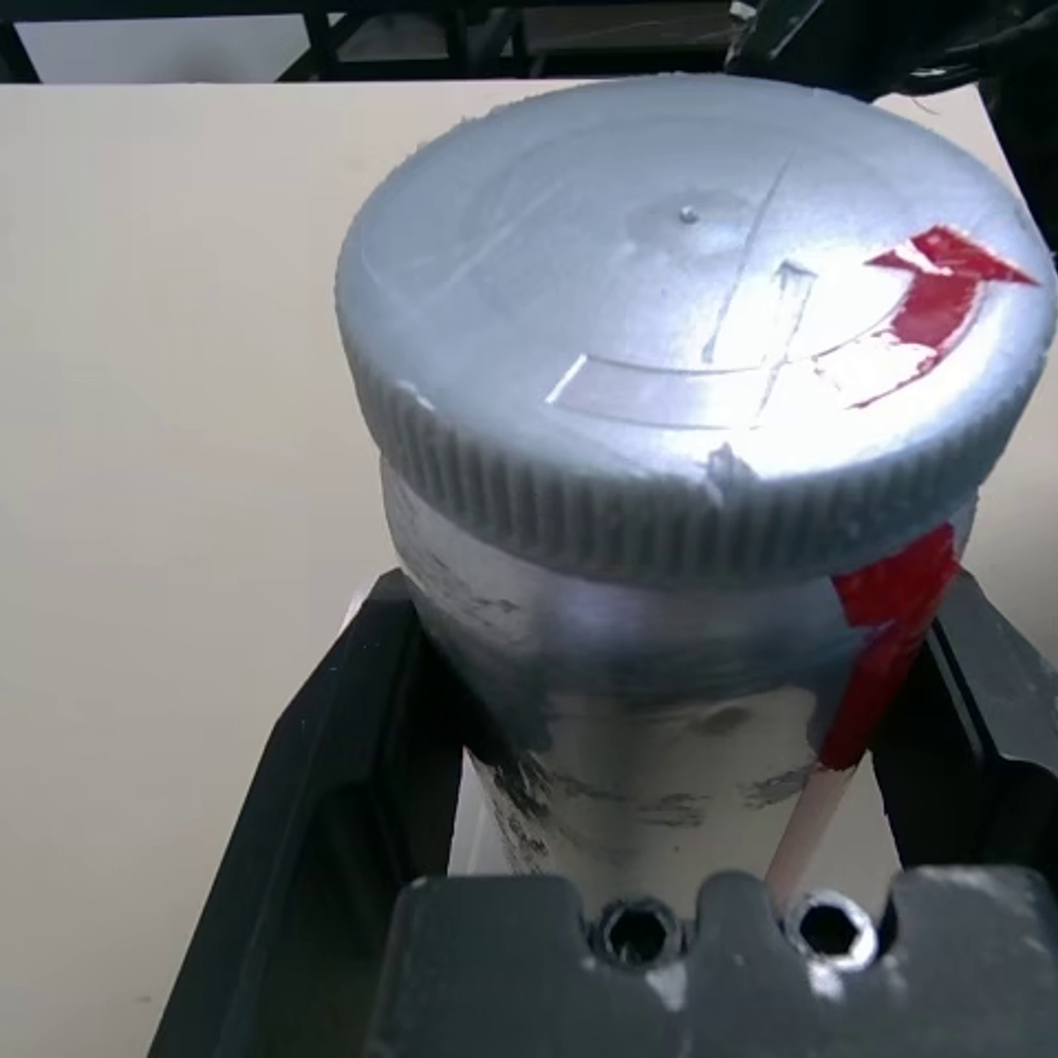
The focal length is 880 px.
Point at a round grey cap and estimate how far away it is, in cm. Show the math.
Pixel: (682, 329)
Edge pixels: (340, 328), (1052, 328)
Size in pixels = 1052 - 340 = 712 px
True size ≈ 6.1 cm
Distance = focal length * true size / size in pixels = 880 * 6.1 / 712 = 7.5 cm
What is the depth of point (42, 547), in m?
0.313
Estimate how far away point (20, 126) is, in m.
0.583
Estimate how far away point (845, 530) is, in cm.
6.9
